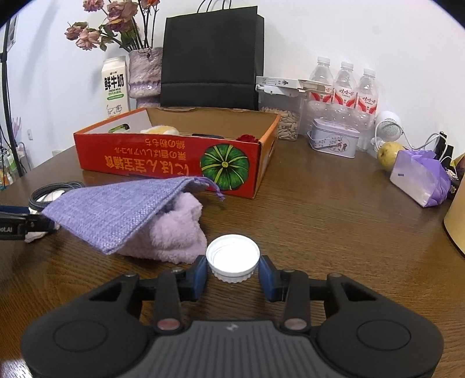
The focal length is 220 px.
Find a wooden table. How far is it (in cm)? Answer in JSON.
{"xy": [334, 209], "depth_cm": 25.6}
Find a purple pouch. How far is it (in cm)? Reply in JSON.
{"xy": [122, 208], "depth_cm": 13.4}
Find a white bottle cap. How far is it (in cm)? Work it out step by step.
Location: (232, 257)
Edges: (206, 258), (259, 258)
Size in the image = 259 - 206 = 53 px
Actual size: about 3.2 cm
Distance from the camera = focal length * actual size / size in the image = 220 * 3.2 / 53 = 13.3 cm
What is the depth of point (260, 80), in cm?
43.4
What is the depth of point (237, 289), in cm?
15.8
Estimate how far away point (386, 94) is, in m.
0.415
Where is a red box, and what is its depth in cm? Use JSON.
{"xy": [171, 158], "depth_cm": 26.2}
